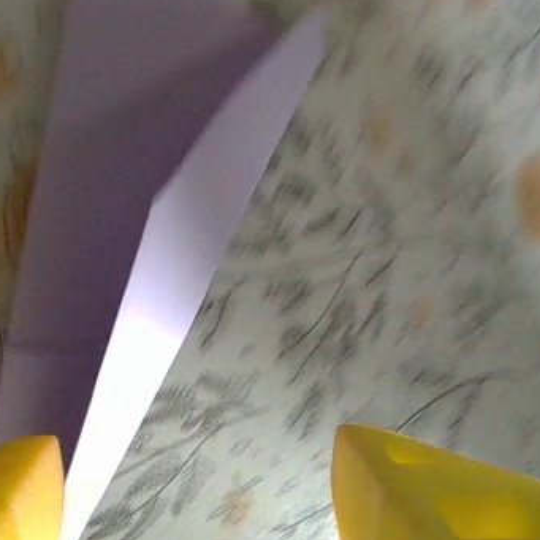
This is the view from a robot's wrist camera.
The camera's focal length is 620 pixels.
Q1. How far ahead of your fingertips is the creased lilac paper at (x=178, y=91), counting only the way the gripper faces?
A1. About 100 millimetres.

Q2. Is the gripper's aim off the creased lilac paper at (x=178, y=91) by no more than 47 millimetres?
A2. Yes.

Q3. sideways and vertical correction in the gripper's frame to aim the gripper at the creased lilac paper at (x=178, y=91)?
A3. 4 millimetres left / 33 millimetres up.

